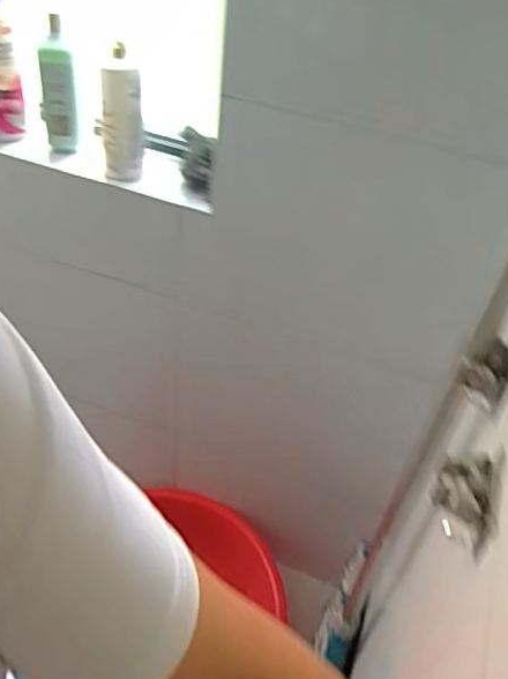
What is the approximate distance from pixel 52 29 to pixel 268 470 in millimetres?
950

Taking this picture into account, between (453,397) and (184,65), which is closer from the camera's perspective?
(453,397)

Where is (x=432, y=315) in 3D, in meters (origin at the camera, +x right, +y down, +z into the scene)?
(0.298, -0.040, 1.151)

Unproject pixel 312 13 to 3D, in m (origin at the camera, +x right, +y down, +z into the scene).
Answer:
(0.105, -0.589, 1.203)

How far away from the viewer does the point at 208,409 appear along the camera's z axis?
1.414 meters

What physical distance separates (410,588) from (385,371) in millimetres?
481

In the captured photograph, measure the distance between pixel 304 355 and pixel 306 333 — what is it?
0.056 metres

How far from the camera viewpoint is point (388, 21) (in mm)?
1184

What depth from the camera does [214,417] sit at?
1427 millimetres

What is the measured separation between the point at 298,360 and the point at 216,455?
0.322 m

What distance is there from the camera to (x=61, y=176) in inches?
44.05

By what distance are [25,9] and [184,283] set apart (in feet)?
1.693

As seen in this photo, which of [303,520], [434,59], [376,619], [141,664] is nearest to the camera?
[141,664]

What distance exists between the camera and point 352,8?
1160 mm

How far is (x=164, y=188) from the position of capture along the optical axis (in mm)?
1121

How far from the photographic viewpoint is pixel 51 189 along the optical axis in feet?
3.763

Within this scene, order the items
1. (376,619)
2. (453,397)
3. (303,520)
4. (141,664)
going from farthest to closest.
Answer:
(303,520), (376,619), (453,397), (141,664)

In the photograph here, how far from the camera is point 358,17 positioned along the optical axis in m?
1.181

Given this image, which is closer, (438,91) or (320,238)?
(320,238)

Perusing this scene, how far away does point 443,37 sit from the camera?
1219 mm

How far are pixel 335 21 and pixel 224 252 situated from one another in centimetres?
46.6

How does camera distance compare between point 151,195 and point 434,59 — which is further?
point 434,59

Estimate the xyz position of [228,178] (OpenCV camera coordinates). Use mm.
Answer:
(-41, -252, 1052)
